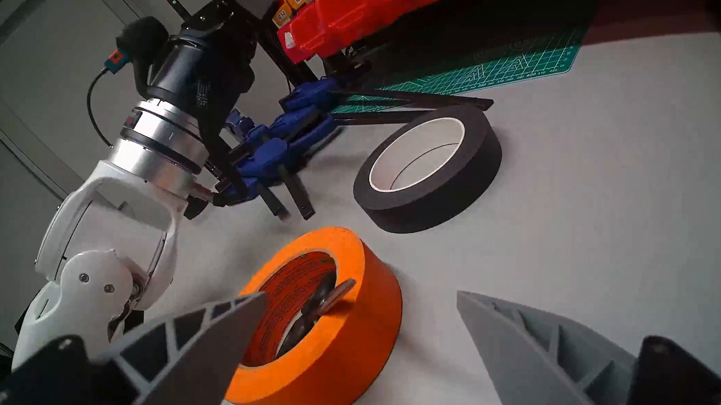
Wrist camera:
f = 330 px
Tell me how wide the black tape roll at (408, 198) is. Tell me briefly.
Maybe 98 mm.

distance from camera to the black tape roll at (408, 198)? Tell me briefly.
Depth: 209 mm.

